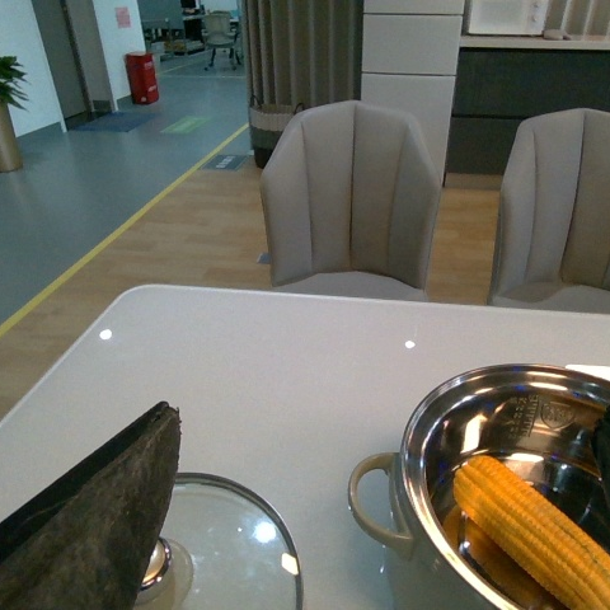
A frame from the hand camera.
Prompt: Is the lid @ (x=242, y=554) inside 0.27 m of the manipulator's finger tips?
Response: no

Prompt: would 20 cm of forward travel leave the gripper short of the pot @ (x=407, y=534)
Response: no

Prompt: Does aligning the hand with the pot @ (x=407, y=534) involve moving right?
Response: yes

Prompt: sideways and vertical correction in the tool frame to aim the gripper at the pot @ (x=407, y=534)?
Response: 0.037 m to the right, 0.219 m down

